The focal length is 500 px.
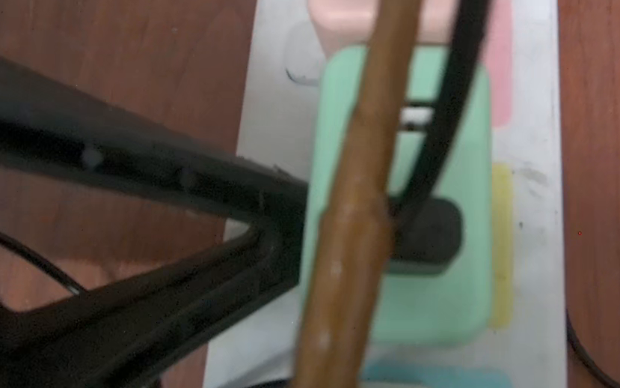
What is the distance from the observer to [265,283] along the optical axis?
0.362 ft

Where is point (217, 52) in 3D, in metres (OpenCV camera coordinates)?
(-0.028, -0.042, 0.166)

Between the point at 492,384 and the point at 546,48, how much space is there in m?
0.08

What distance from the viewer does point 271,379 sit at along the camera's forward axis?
0.420ft

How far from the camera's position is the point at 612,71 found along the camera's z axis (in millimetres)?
132

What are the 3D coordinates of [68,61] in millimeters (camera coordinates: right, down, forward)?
(-77, -41, 179)

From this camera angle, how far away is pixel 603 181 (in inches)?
4.98

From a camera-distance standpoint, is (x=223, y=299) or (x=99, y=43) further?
(x=99, y=43)

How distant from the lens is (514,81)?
12.0 cm

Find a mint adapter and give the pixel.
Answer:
[398, 186]

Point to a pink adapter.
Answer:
(355,5)

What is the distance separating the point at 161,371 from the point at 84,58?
0.381 ft

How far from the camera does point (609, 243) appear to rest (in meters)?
0.12

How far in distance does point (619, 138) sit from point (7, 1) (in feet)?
0.67

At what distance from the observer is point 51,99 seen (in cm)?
7.8

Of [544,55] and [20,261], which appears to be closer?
[544,55]

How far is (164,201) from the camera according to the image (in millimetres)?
92

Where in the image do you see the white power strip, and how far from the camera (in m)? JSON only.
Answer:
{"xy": [535, 224], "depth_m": 0.112}

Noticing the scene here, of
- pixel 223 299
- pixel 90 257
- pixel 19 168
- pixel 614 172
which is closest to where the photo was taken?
pixel 19 168
